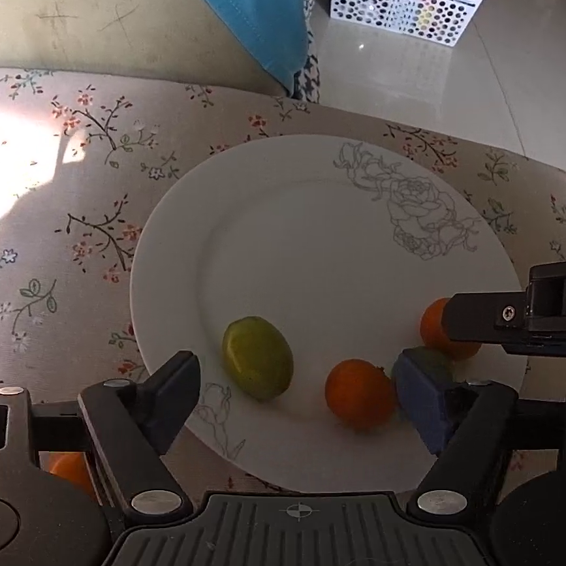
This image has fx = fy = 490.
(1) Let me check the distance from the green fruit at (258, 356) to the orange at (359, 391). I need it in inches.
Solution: approx. 1.7 in
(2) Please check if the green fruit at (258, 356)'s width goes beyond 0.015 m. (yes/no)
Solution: yes
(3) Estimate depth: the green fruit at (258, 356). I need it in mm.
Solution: approx. 196 mm
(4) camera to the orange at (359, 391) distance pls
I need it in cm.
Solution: approx. 19.1 cm
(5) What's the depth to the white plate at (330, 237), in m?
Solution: approx. 0.267 m
